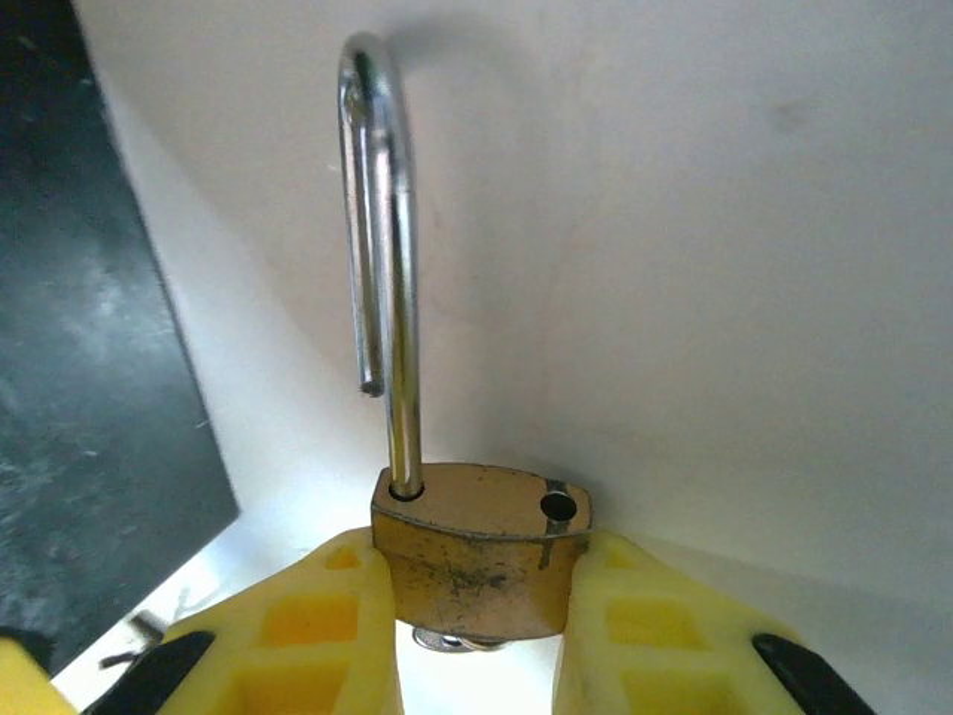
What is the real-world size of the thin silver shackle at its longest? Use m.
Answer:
Around 0.059 m.
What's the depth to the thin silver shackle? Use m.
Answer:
Around 0.062 m.
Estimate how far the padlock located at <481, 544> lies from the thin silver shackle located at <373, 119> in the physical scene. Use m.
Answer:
Around 0.053 m.
